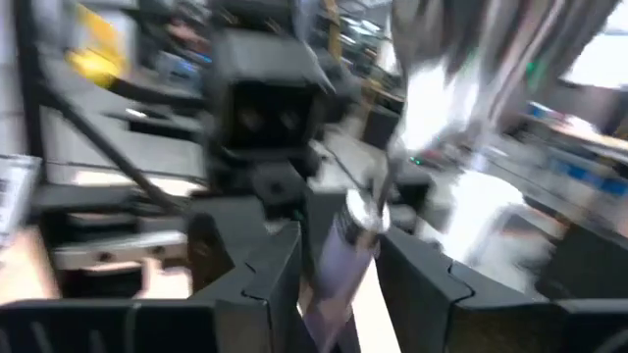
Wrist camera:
<question>Estimate the distance between the camera and pixel (624, 254). [mm]</question>
<answer>Roughly 1750 millimetres.</answer>
<question>Estimate the distance between the camera and pixel (142, 289). [mm]</question>
<answer>Roughly 153 millimetres.</answer>
<question>Estimate the distance between the camera and pixel (619, 102). [mm]</question>
<answer>Roughly 2692 millimetres.</answer>
<question>Estimate the distance between the camera and pixel (260, 128). [mm]</question>
<answer>Roughly 149 millimetres.</answer>
<question>Estimate the distance between the camera and pixel (245, 137). [mm]</question>
<answer>Roughly 150 millimetres.</answer>
